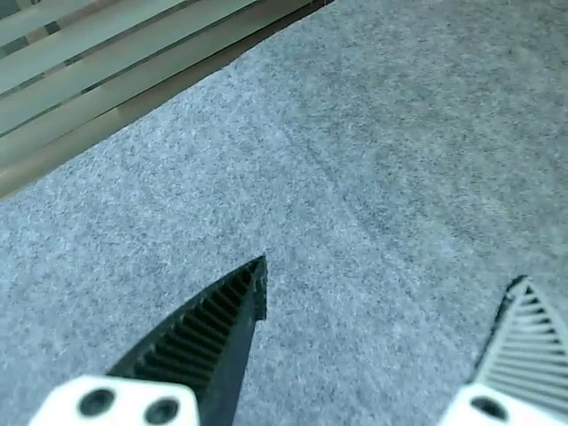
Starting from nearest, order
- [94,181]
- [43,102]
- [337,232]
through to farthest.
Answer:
[337,232], [94,181], [43,102]

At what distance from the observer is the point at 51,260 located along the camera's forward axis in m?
0.203

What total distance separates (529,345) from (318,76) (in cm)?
18.7

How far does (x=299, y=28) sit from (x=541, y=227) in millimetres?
177

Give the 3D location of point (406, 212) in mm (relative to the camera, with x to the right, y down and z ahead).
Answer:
(60, 0, 197)

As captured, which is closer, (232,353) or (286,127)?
(232,353)

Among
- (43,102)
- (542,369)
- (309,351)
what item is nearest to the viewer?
(542,369)

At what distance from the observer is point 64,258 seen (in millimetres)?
203

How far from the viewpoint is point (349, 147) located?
21.4 centimetres

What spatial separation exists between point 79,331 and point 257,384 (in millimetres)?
87

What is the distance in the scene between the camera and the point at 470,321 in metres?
0.174

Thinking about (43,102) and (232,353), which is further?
(43,102)

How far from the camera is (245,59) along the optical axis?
245 millimetres

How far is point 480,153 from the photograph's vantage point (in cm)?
20.5

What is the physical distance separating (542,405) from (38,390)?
0.635 feet

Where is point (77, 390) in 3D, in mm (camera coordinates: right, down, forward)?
(-38, 33, 74)

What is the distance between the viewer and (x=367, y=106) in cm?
22.4

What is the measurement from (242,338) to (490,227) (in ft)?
0.452

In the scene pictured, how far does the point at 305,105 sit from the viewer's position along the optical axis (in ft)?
0.749

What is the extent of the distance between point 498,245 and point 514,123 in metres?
0.069

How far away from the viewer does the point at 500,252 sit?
18.4cm

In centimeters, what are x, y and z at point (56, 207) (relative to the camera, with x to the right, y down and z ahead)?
(-12.1, -0.3, 21.5)

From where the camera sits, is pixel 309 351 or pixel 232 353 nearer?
pixel 232 353
